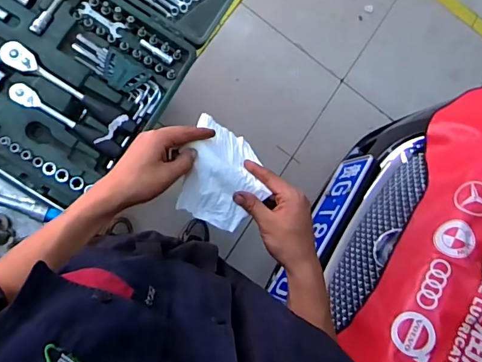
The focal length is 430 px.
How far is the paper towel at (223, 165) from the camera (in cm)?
55.3
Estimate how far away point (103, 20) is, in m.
0.75
